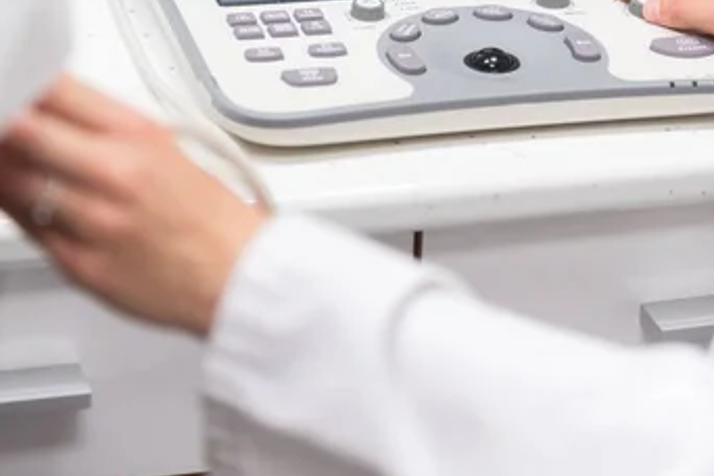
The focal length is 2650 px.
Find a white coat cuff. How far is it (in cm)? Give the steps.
Pixel: (293, 332)
Opposite edges: (209, 466), (358, 236)
Apparent span = sqrt((358 - 209)**2 + (466 - 236)**2) = 274 px
Actual span ~ 11.9 cm
Depth = focal length * actual span / apparent span = 2650 * 11.9 / 274 = 115.1 cm
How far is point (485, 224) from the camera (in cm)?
145.9
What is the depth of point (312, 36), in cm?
151.9
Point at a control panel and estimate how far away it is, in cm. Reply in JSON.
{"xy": [433, 30], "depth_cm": 153.9}
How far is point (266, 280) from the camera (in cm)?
114.9
